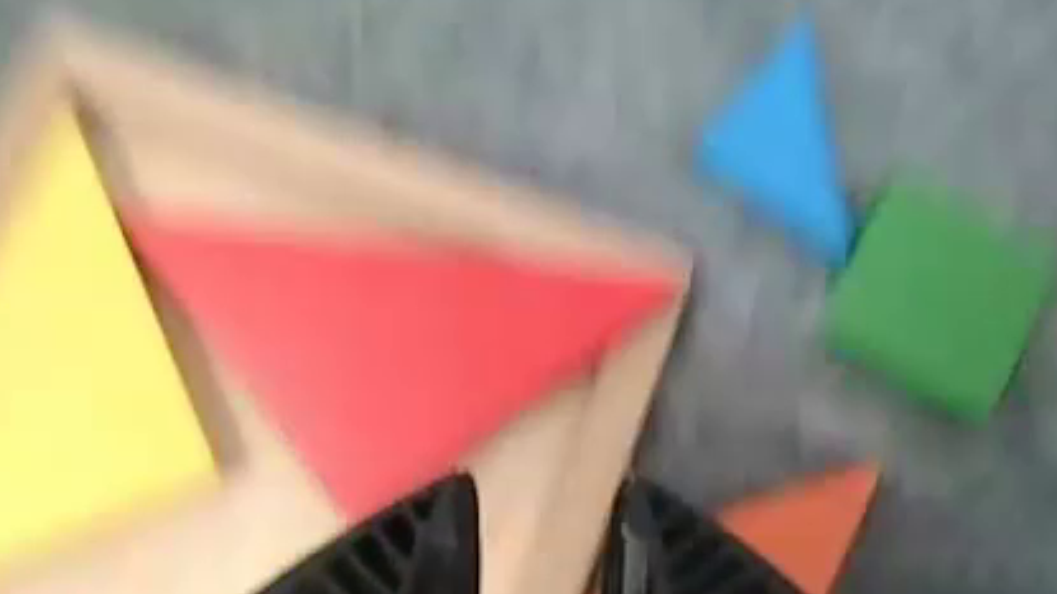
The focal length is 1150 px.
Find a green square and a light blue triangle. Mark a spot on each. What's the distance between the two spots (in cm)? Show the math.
Green square: at (946, 299), depth ≈ 20.2 cm
Light blue triangle: at (775, 146), depth ≈ 20.4 cm
Difference in the image plane ≈ 4.0 cm
Depth difference = 20.4 - 20.2 = 0.2 cm
Total distance = √(difference in the image plane² + depth difference²) = √(4.0² + 0.2²) = 4.0 cm
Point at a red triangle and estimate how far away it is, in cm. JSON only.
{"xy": [388, 337], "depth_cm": 18.8}
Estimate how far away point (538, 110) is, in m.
0.207
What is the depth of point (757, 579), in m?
0.108
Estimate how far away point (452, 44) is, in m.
0.208
